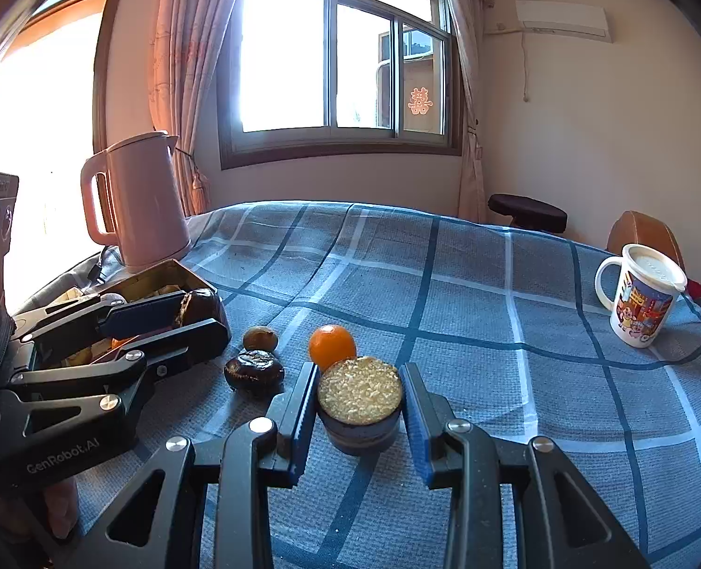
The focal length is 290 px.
> Which is closer to the camera if you compare the surface at [433, 456] and the surface at [303, 396]? Answer in a sentence.
Looking at the surface at [433, 456] and the surface at [303, 396], the camera sits closer to the surface at [433, 456].
> I want to know how far the surface at [340, 224] is from the camera. Answer in a sentence.
The range from the camera to the surface at [340, 224] is 0.412m.
> which is deeper the surface at [242, 189] or the surface at [200, 322]
Answer in a sentence.
Checking the surface at [242, 189] against the surface at [200, 322], the farther from the camera turns out to be the surface at [242, 189].
